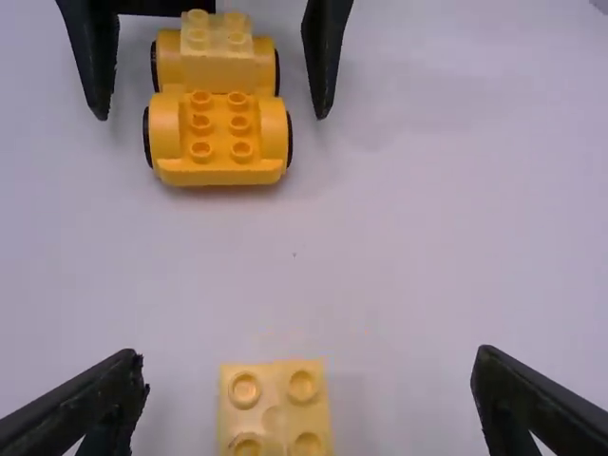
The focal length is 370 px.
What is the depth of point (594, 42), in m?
0.318
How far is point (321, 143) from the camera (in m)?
0.195
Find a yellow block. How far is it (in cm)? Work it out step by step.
Location: (274, 385)
Edges: (218, 408), (329, 408)
Apparent span = 329 - 218 = 111 px
Physical span ~ 3.1 cm
Depth = focal length * physical span / apparent span = 370 * 3.1 / 111 = 10.3 cm
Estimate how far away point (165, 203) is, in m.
0.160
